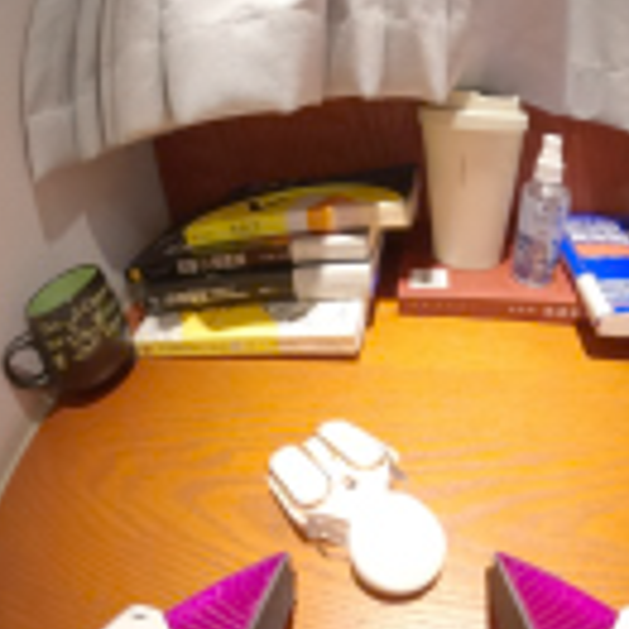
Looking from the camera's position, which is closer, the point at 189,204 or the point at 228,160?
the point at 228,160

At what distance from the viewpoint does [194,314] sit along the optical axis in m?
0.376

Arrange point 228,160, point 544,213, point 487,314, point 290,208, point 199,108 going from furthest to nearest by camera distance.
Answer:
point 228,160 > point 290,208 > point 487,314 > point 544,213 > point 199,108

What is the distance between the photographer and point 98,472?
0.875 feet

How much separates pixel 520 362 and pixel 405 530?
0.182 metres

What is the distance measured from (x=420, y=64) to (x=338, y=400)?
9.50 inches

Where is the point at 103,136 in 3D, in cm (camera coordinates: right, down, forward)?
(-20.6, -17.8, 33.4)

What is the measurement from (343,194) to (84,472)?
31.8 centimetres

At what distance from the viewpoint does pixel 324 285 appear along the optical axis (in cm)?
33.8

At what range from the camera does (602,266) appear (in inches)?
12.10

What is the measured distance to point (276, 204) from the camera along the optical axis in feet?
1.275

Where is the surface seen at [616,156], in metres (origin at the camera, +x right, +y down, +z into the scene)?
(0.323, -0.202, 0.359)

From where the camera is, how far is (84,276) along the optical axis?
339mm

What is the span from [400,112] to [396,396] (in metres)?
0.314

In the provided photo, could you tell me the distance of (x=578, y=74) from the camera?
309 mm

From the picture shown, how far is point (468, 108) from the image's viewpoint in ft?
0.923

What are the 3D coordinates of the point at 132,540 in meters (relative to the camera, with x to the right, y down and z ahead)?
(-0.120, 0.130, 0.215)

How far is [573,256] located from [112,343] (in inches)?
16.51

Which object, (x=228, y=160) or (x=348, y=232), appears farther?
(x=228, y=160)

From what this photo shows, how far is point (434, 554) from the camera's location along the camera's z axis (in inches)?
6.27

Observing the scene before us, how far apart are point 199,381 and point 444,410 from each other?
19.4 cm

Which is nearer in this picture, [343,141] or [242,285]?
[242,285]

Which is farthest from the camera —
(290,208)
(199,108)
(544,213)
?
(290,208)
